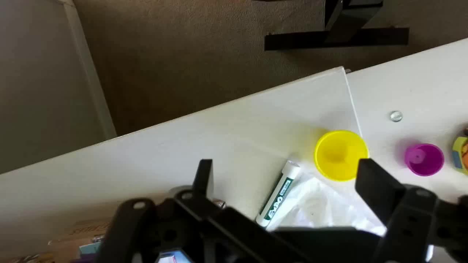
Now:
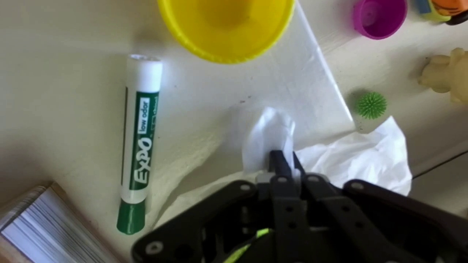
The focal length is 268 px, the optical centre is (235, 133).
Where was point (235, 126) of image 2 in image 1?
[322, 204]
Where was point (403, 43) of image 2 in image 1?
[441, 182]
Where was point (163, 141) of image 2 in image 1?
[286, 201]
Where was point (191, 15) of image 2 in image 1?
[320, 154]
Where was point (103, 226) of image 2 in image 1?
hidden
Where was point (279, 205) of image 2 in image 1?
on the gripper
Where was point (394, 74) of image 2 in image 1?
hidden
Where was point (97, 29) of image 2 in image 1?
[277, 146]
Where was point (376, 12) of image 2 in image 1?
[422, 157]
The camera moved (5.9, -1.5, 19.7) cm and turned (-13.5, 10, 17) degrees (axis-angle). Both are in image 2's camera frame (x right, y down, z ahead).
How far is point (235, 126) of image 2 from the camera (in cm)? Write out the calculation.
Match in image 1: (322, 204)
Lens distortion: small
Without the rotation = (322, 204) rotated by (13.5, -10, -17) degrees = (278, 119)
Shift in x = 278 − 235 = 43 px
Pixels from centre = 278 − 235 = 43 px
Depth = (focal length × move right − pixels from centre × move ahead) ÷ shift = (268 × 5.9 − 43 × 19.7) ÷ 43 = (1581.2 − 847.1) ÷ 43 = 734.1 ÷ 43 = 17.1 cm
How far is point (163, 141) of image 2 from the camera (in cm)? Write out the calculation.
Match in image 1: (286, 201)
Lens distortion: small
Without the rotation = (286, 201) rotated by (13.5, -10, -17) degrees = (246, 126)
Shift in x = 246 − 163 = 83 px
Pixels from centre = 246 − 235 = 11 px
Depth = (focal length × move right − pixels from centre × move ahead) ÷ shift = (268 × 5.9 − 11 × 19.7) ÷ 83 = (1581.2 − 216.7) ÷ 83 = 1364.5 ÷ 83 = 16.4 cm
